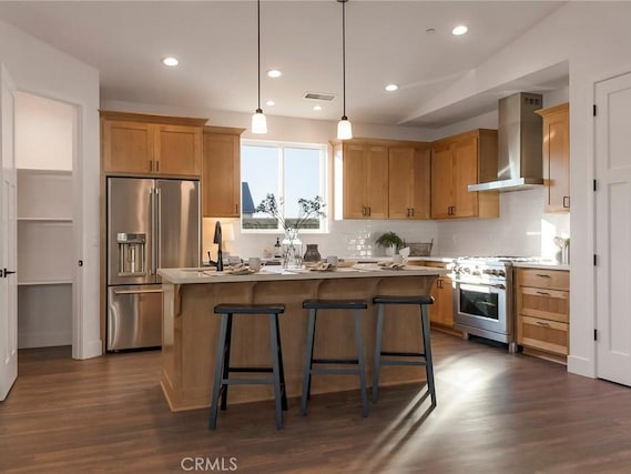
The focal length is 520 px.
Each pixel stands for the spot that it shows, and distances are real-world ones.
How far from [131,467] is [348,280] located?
6.23ft

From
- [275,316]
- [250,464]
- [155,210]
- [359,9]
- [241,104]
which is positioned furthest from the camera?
[241,104]

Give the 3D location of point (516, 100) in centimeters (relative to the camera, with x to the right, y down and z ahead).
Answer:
(219, -149, 571)

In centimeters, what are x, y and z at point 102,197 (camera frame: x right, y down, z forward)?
(-215, -40, 530)

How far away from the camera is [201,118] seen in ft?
19.4

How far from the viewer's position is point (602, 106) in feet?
13.9

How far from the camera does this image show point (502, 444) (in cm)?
290

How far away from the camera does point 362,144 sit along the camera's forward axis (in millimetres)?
7050

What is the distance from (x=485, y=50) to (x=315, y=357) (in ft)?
11.7

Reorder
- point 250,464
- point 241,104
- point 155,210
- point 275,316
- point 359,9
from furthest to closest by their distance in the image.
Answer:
point 241,104
point 155,210
point 359,9
point 275,316
point 250,464

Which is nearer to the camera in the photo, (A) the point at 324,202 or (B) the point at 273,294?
(B) the point at 273,294

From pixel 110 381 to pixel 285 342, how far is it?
5.14 ft

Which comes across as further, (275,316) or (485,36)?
(485,36)

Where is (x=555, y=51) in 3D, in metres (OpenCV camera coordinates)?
(2.15, -1.67, 4.70)

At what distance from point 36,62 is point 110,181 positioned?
1250mm

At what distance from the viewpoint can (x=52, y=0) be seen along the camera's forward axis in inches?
158

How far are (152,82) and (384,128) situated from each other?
3.31m

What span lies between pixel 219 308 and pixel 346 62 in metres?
3.25

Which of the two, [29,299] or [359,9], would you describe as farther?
[29,299]

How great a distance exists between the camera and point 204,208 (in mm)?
6197

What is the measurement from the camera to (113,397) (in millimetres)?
3786

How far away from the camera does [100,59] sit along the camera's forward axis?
5035 mm

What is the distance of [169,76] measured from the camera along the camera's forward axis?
5.48m
